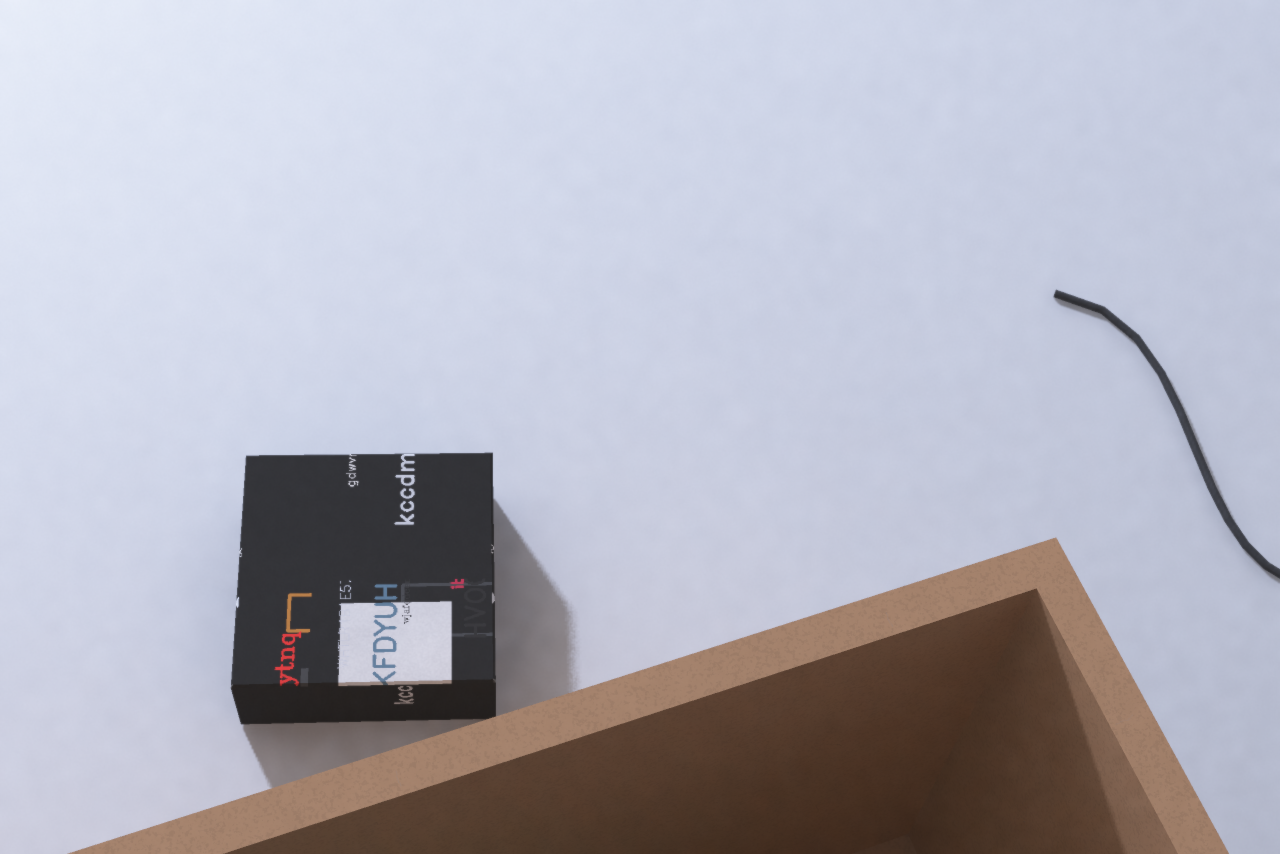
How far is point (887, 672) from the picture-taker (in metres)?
0.465

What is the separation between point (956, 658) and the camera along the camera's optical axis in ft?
1.559

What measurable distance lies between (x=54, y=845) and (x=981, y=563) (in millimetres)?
301

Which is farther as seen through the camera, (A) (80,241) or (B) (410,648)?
(A) (80,241)

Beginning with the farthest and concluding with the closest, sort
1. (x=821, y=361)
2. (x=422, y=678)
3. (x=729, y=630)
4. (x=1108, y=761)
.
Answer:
(x=821, y=361)
(x=729, y=630)
(x=422, y=678)
(x=1108, y=761)

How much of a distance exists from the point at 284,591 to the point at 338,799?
189mm

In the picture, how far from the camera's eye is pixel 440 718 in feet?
1.992

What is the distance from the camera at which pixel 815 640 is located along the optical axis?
1.455 feet

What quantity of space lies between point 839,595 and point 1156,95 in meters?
0.268

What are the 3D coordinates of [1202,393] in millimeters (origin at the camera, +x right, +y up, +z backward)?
(203, 12, -694)

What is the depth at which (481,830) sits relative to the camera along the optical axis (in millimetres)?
454

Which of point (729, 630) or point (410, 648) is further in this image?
point (729, 630)

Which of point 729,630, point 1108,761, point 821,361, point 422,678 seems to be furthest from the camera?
point 821,361

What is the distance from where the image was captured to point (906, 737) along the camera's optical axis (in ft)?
1.685

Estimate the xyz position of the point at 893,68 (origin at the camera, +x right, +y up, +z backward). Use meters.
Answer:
(0.101, 0.143, -0.768)

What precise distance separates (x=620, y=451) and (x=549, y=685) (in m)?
0.092

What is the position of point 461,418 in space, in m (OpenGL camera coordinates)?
(-0.062, 0.003, -0.669)

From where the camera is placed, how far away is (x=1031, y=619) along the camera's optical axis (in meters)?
0.462

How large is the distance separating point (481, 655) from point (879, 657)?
17.2 centimetres

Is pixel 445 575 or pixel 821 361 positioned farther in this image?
pixel 821 361

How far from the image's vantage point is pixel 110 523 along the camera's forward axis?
0.638 meters

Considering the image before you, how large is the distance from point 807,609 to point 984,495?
3.10 inches

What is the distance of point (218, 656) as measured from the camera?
2.020ft
